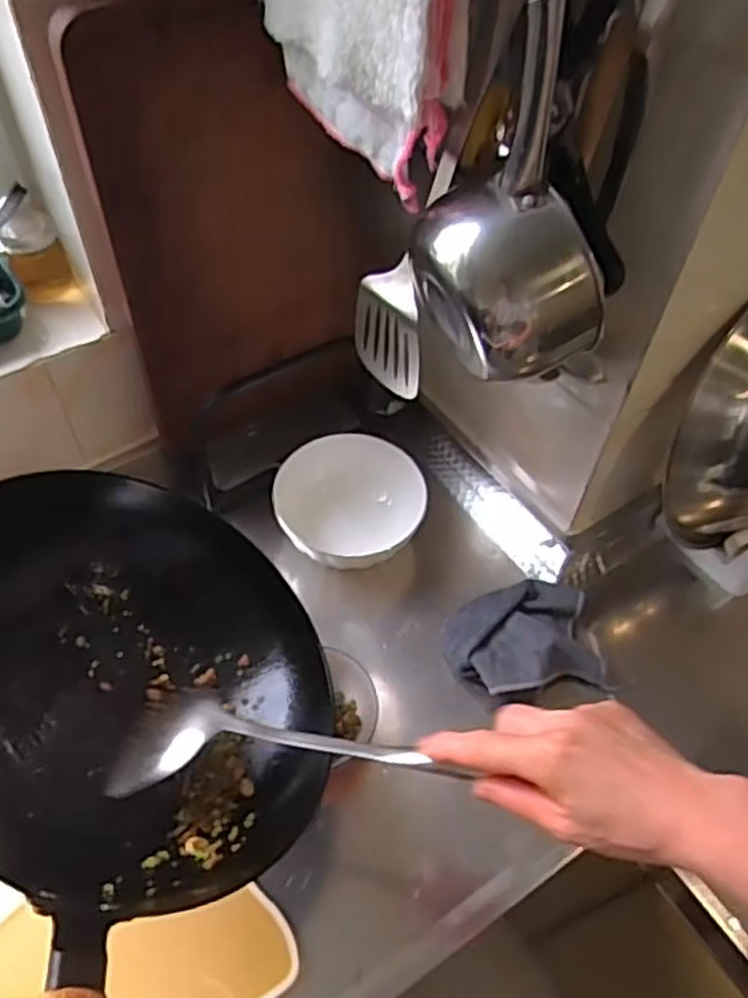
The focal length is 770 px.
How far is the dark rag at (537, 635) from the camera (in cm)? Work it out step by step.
Edges: (445, 656), (601, 656)
True size ≈ 15.8 cm
Apparent size = 601 − 445 = 156 px
Depth = focal length × true size ÷ apparent size = 770 × 15.8 ÷ 156 = 78.0 cm
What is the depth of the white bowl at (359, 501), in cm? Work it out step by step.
Edges: (270, 497), (428, 497)
True size ≈ 17.4 cm
Apparent size = 428 − 270 = 158 px
Depth = focal length × true size ÷ apparent size = 770 × 17.4 ÷ 158 = 84.8 cm
